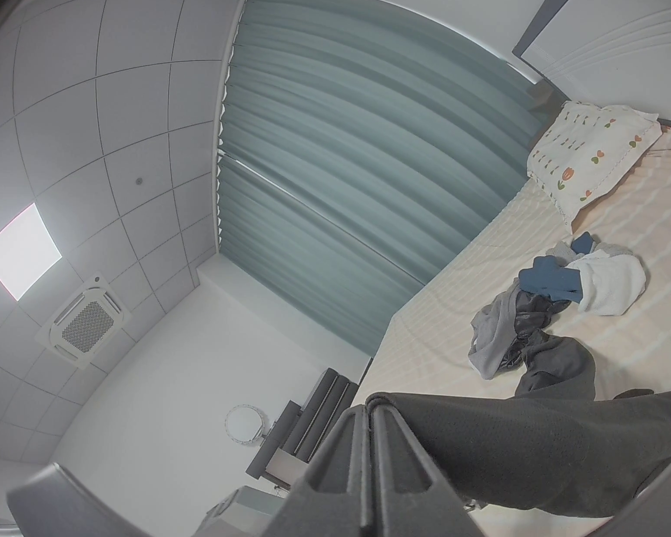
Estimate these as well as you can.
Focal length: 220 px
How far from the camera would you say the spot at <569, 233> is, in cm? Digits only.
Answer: 44.7
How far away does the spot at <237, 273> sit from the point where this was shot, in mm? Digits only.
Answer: 3314
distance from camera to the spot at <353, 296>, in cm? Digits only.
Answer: 253.3
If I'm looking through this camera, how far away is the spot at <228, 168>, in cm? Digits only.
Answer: 233.1
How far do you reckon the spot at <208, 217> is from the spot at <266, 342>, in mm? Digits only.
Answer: 1886
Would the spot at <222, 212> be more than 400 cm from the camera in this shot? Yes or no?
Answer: No.
